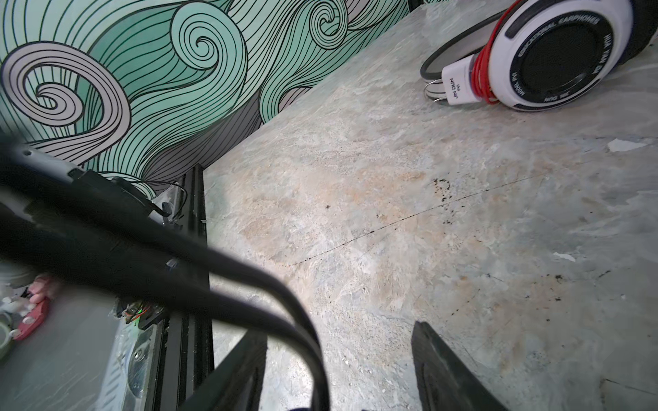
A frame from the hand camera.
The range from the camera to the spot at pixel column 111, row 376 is 0.273 m.
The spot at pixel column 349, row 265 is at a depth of 0.231 m.
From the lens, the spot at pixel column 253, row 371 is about 0.072 m away.
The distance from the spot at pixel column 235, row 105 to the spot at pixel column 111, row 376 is 0.529 m.
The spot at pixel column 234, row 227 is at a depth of 0.360 m.
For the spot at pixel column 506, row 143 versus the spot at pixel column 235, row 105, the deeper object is the spot at pixel column 235, row 105.
